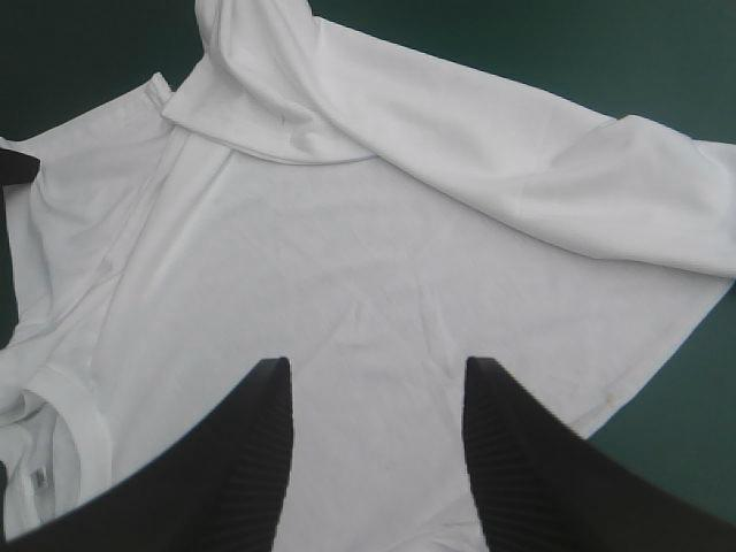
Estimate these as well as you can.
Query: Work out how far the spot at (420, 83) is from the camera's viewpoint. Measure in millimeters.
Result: 444 millimeters.
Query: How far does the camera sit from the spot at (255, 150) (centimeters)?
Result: 45.7 centimeters.
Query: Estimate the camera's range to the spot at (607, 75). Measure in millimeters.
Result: 415 millimeters.
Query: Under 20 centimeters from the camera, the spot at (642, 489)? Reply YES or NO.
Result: YES.
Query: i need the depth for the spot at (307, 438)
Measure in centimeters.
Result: 38.7 centimeters.
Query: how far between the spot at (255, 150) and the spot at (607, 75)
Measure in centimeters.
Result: 27.1 centimeters.
